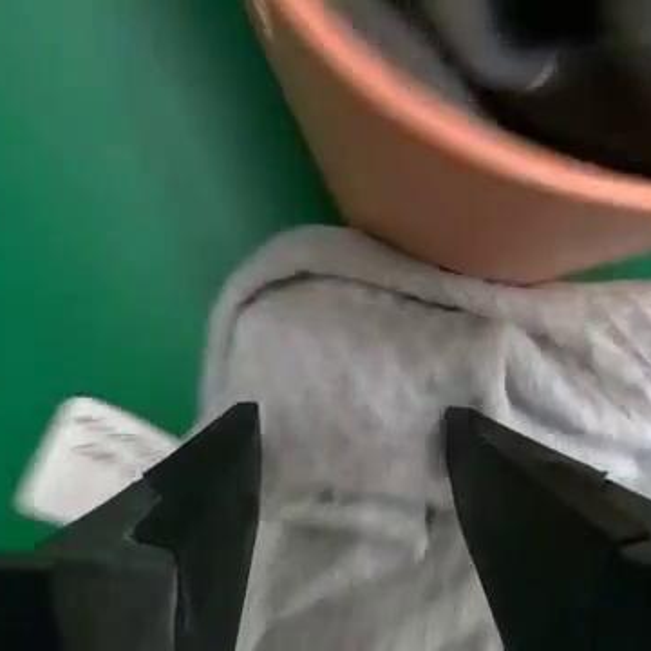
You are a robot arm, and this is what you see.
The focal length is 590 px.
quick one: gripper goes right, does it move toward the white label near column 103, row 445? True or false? false
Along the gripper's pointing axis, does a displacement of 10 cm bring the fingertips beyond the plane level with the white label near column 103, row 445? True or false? true
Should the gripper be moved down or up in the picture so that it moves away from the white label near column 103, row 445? up
